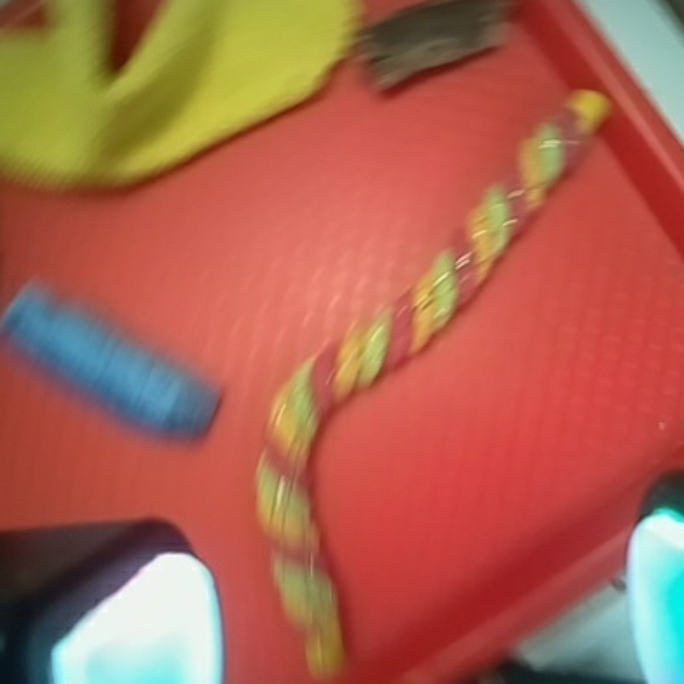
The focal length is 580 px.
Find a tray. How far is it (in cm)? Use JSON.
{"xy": [622, 351], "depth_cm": 21.3}
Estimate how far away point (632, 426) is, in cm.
21.0
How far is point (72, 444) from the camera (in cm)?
20.8
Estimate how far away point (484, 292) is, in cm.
21.4
